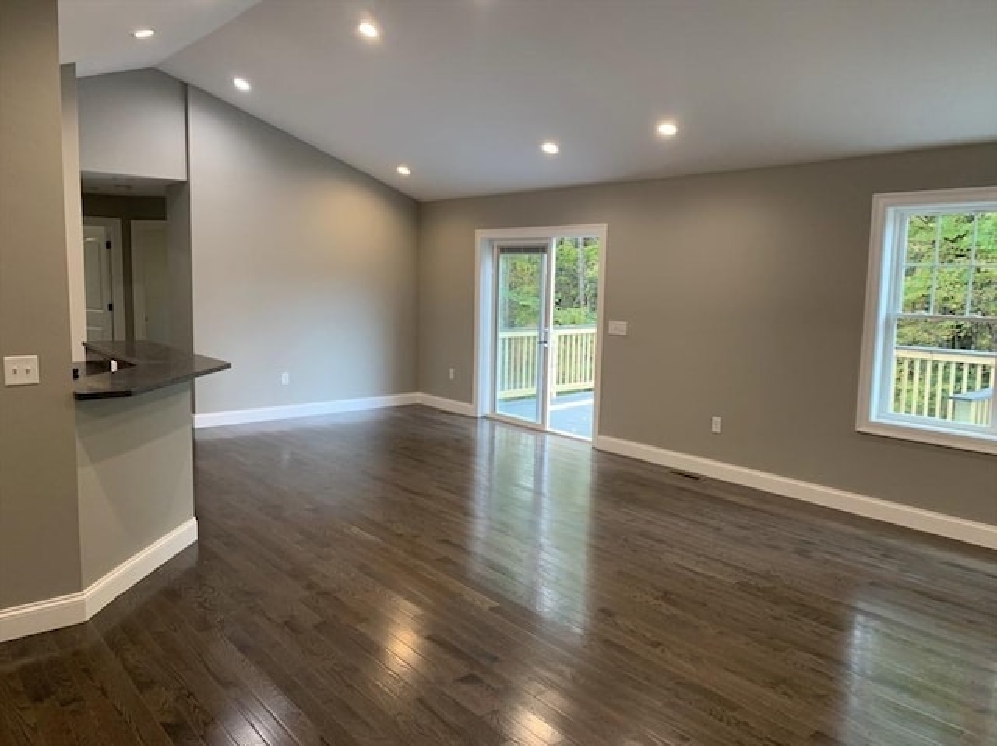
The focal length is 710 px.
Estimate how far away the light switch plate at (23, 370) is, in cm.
279.3
